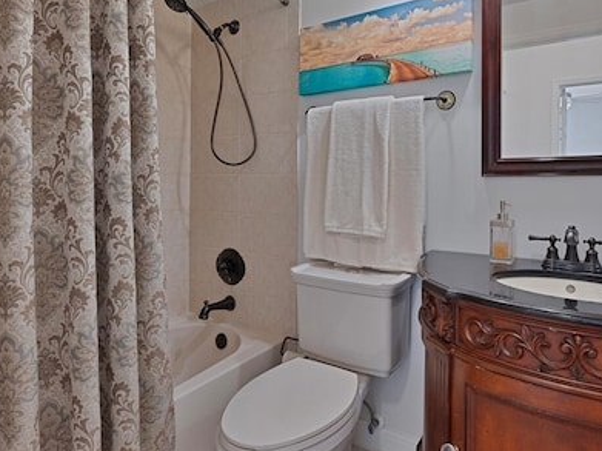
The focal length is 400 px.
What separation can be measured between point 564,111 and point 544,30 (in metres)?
0.31

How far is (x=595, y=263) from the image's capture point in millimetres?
1144

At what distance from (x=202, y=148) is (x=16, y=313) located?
63.6 inches

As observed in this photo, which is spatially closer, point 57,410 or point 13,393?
point 13,393

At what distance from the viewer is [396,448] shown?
1731 mm

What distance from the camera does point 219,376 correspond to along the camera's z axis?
1.69m

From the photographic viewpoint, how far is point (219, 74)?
7.17ft

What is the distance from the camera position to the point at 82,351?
0.94 metres

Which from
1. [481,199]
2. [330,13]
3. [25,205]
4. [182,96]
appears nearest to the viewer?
[25,205]

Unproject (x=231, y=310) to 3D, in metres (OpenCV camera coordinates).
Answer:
(-0.36, 0.44, 2.22)

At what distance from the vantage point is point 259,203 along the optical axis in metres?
2.11

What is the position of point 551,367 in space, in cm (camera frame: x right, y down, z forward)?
(56, 31, 86)

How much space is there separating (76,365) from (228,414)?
548 millimetres

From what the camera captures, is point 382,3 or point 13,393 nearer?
point 13,393

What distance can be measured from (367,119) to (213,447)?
148cm

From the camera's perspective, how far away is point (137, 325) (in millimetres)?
1100

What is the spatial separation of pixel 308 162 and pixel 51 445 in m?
1.24

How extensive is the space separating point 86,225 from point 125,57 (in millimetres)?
420

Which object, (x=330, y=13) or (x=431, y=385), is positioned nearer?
(x=431, y=385)

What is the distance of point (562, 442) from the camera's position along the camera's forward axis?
869mm

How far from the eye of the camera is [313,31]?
177 centimetres

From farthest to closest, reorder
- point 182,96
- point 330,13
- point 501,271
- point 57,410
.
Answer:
point 182,96, point 330,13, point 501,271, point 57,410

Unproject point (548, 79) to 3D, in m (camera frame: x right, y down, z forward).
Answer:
(0.89, -0.52, 1.29)
